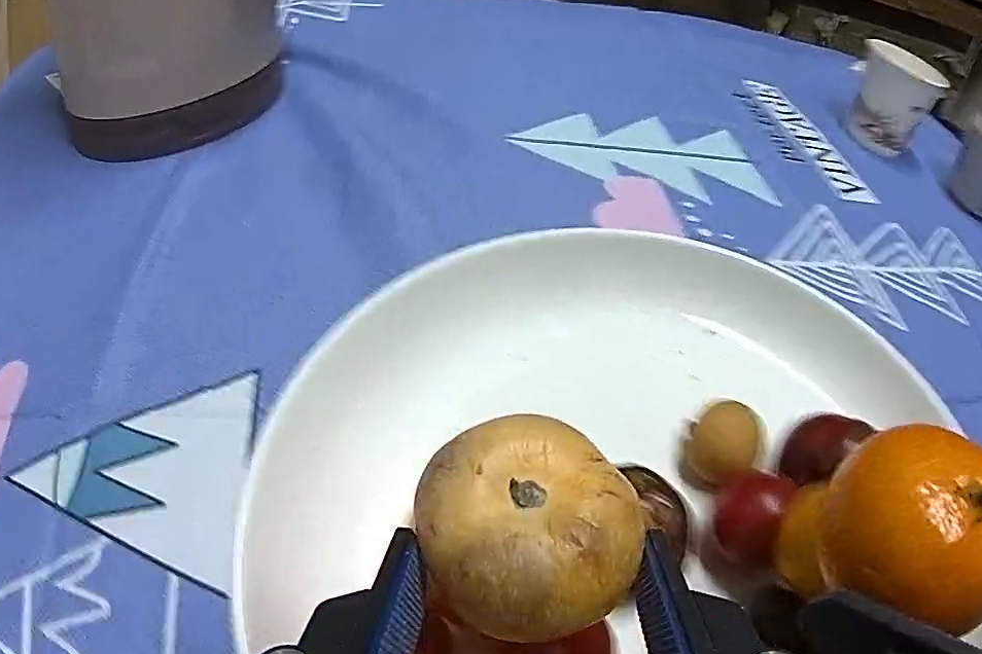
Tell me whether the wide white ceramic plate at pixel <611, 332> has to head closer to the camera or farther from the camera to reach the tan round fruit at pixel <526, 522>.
closer
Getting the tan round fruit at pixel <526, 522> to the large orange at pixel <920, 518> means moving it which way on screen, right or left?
right
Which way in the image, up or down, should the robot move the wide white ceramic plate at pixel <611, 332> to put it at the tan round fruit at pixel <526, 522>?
down
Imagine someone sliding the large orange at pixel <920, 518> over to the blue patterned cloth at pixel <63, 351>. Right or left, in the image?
left
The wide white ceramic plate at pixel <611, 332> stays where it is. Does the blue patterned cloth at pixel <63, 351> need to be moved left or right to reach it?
right
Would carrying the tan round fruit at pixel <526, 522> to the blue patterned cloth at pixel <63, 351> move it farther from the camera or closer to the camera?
farther
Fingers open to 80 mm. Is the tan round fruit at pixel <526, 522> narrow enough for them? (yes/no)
yes
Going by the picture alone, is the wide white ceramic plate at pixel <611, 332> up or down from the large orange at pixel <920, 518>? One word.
up
